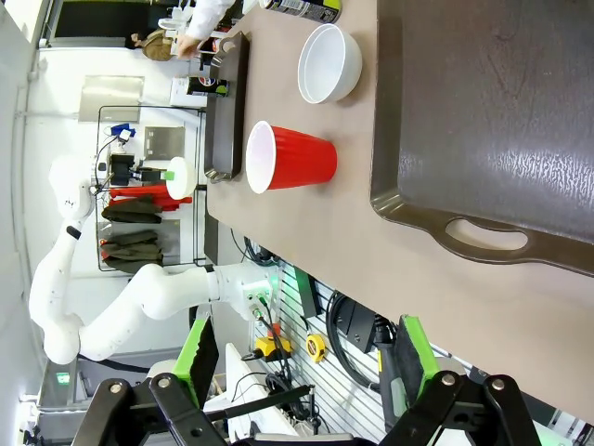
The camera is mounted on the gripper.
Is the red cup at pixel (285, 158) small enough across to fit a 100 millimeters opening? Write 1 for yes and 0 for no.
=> 1
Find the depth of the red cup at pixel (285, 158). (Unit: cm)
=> 41.5 centimeters.
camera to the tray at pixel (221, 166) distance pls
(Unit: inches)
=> 36.5 inches.
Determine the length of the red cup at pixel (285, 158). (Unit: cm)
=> 13.1 centimeters.
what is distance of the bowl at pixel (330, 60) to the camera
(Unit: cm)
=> 45.5 centimeters.
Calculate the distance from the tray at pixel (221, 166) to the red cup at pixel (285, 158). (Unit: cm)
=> 55.9 centimeters.
